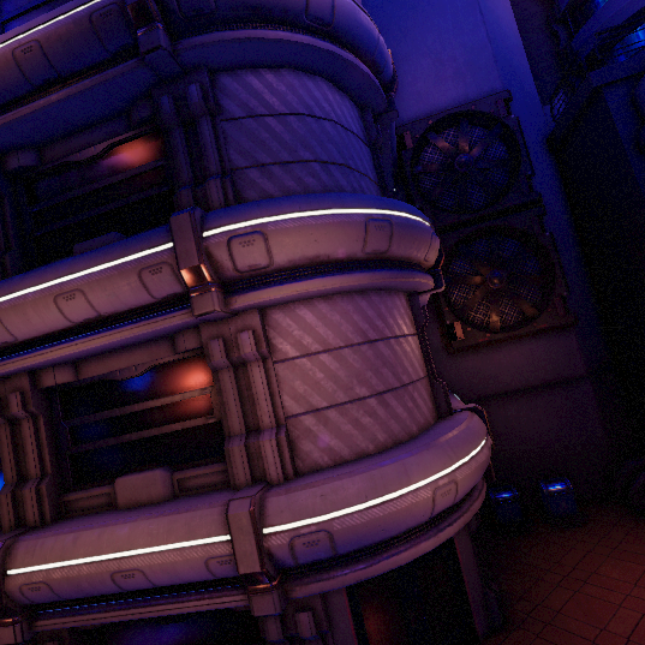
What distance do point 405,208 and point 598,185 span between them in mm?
10136

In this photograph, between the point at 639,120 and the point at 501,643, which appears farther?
the point at 639,120

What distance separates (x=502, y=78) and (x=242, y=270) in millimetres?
13974

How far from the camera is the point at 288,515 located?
5.68 meters

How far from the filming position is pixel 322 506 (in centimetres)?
569

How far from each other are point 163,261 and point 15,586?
6.09 metres

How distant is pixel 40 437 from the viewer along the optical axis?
308 inches

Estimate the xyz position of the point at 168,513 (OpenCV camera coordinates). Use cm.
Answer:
(-251, 315, 629)

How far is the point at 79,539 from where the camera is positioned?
6.48 meters

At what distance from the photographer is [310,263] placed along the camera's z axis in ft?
21.7

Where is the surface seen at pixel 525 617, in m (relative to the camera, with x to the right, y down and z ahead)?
(4.50, 6.55, 8.17)

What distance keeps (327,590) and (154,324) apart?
514 cm

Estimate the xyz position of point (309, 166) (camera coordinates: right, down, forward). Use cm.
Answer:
(-24, -303, 762)

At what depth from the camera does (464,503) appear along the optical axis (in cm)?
716

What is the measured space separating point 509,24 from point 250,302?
18.0 metres

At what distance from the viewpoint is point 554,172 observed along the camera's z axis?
50.4 ft

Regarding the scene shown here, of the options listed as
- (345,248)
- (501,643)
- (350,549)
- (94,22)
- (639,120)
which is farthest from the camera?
(639,120)

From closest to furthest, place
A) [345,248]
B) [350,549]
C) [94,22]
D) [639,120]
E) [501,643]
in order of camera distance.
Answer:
[350,549], [345,248], [94,22], [501,643], [639,120]

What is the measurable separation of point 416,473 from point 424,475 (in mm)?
153

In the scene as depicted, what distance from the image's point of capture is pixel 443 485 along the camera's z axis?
246 inches

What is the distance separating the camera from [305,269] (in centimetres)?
666

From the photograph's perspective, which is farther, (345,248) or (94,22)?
(94,22)
